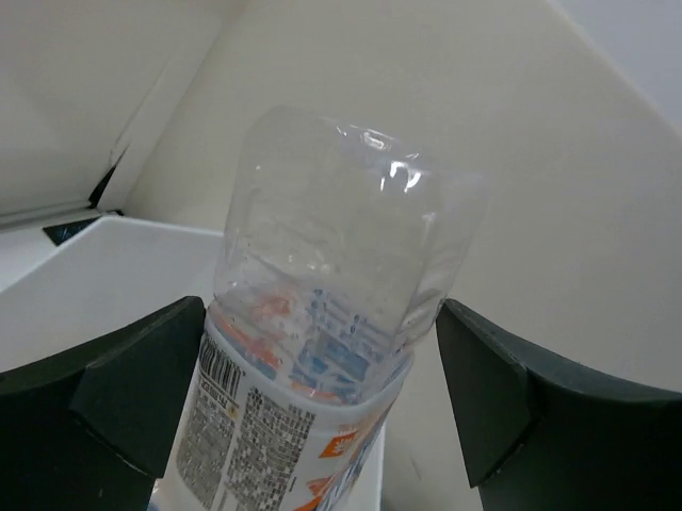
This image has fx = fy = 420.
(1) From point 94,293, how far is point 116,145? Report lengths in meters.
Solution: 0.395m
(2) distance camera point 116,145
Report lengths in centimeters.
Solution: 56.1cm
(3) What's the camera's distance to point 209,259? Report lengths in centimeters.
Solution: 28.9cm
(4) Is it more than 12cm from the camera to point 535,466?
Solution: no
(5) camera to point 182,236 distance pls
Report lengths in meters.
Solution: 0.264m
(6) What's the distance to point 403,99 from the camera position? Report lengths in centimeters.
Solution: 47.1cm
